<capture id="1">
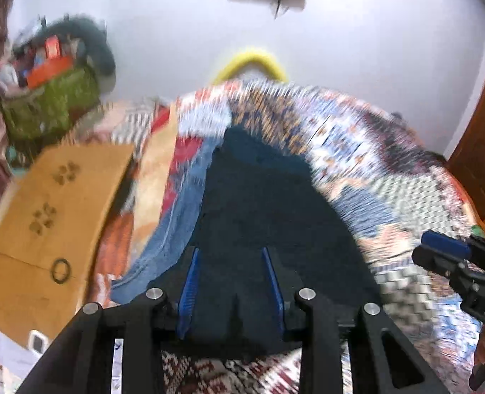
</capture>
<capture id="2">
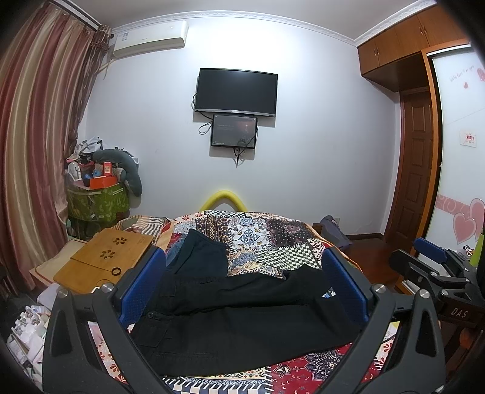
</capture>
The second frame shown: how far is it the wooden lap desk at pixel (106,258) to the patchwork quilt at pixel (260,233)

0.762m or so.

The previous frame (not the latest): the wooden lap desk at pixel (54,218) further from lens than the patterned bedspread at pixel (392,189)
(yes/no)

No

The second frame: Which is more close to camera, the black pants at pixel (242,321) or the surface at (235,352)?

The closer one is the surface at (235,352).

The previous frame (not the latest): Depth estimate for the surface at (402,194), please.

0.386m, roughly.

